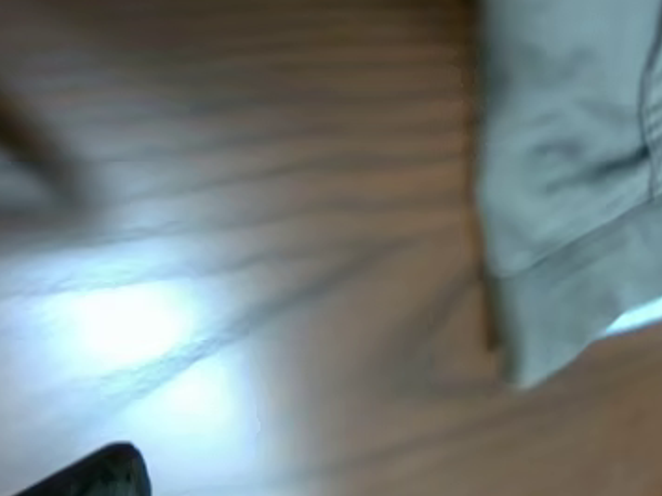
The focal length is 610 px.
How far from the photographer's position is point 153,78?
4.78 inches

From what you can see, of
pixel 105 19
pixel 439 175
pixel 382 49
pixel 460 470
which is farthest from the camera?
pixel 460 470

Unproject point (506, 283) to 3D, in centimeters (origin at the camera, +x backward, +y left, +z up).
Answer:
(-18.1, -5.5, -1.1)

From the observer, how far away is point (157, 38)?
11.9 cm

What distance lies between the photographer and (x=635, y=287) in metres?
0.208

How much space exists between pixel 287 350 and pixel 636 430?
183mm

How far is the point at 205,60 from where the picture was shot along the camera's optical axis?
0.123 metres

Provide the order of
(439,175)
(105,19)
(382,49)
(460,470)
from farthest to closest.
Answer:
(460,470) > (439,175) > (382,49) > (105,19)

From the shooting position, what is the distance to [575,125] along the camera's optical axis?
0.166 metres

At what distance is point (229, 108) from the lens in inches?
5.07

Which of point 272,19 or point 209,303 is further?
point 209,303

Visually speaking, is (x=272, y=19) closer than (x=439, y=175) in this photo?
Yes

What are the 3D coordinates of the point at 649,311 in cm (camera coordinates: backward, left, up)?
(-21.8, -12.4, -2.5)

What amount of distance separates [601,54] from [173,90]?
113 millimetres

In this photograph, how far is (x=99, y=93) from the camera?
0.391ft

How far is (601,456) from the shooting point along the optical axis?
9.77 inches

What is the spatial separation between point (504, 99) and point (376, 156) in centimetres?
3.9

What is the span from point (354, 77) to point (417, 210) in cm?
3.9

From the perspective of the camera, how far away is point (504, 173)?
16.3 cm

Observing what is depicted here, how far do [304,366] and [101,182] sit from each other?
69 mm

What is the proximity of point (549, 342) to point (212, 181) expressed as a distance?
5.09 inches

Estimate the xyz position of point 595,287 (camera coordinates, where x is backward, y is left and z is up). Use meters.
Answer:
(-0.199, -0.092, -0.014)
